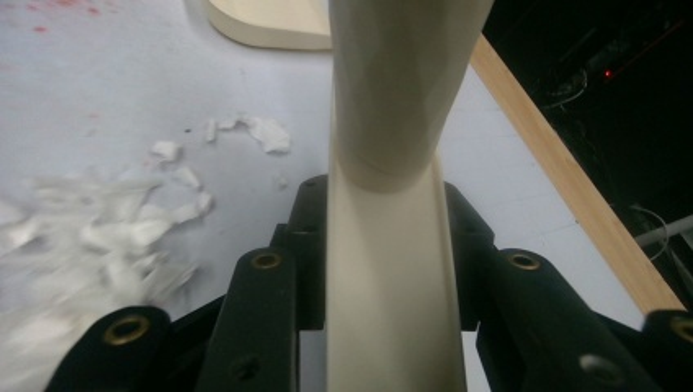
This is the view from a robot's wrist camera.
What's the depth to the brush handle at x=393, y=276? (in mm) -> ~76 mm
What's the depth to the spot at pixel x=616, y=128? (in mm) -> ~1442 mm
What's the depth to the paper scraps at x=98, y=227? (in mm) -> ~151 mm
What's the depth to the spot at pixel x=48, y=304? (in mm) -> ~132 mm
